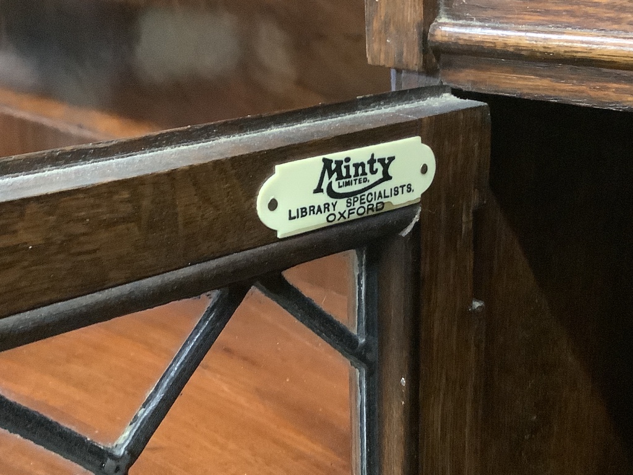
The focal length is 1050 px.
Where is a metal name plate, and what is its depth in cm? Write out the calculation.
Pixel: (345, 186)
Edge pixels: (257, 210), (434, 161)
Size in the image = sqrt((434 - 257)^2 + (210 - 161)^2) = 184 px
Actual size: about 4.9 cm
Distance = focal length * actual size / size in the image = 1050 * 4.9 / 184 = 28.0 cm
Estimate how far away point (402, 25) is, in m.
0.313
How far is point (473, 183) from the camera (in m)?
0.312
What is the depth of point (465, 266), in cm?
32.3
